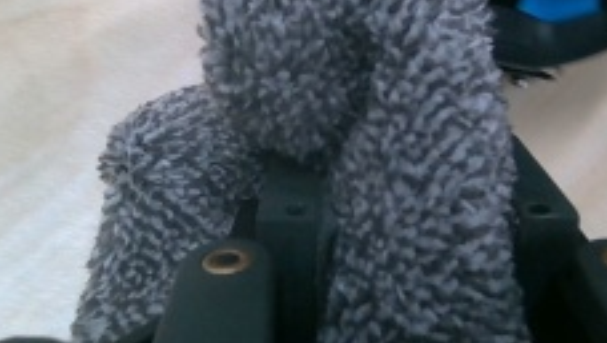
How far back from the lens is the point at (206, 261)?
Approx. 71mm.
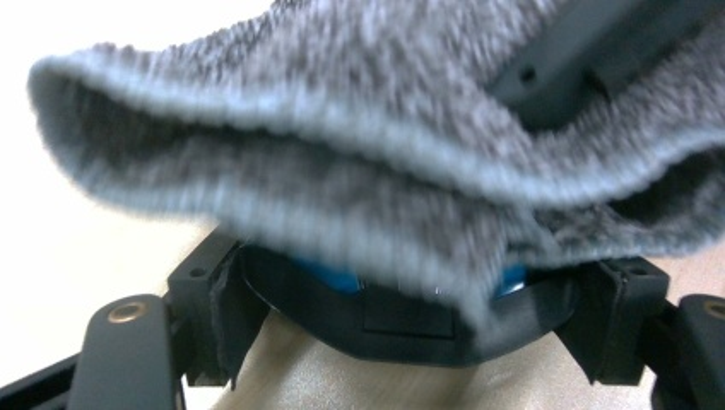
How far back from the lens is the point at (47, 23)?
Approx. 153mm.
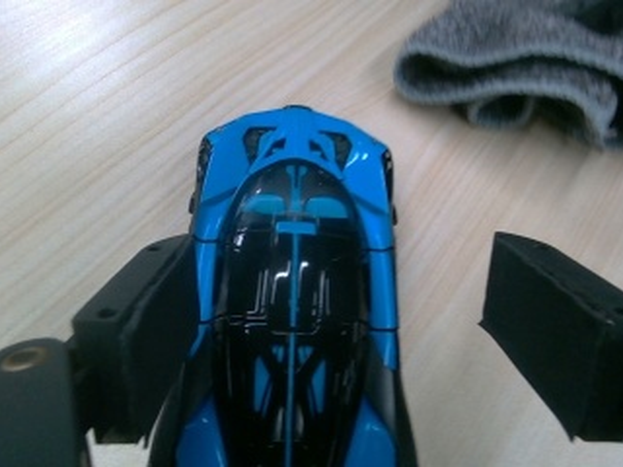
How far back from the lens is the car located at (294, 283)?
Approx. 115mm.
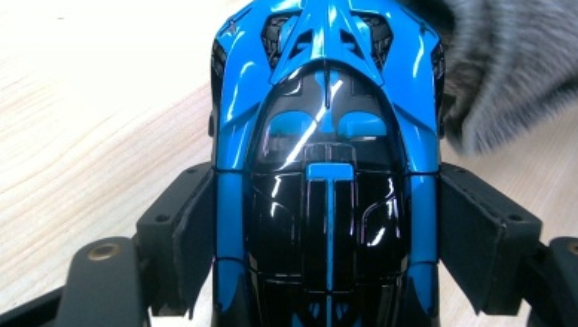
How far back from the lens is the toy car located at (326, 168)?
Approx. 73mm.
